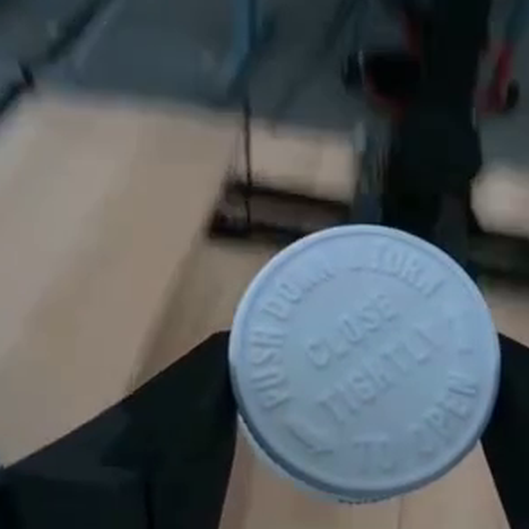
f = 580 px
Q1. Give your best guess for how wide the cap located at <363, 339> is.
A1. 4.4 cm.

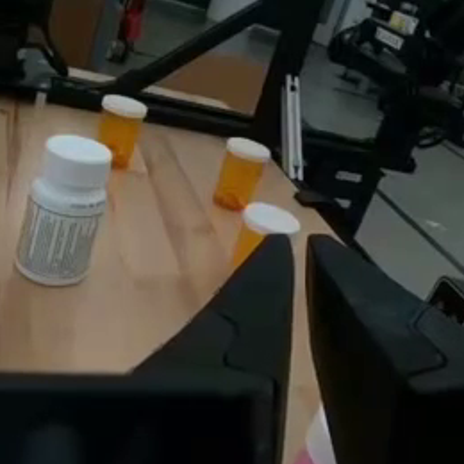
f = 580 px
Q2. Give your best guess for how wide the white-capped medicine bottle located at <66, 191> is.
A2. 4.6 cm.

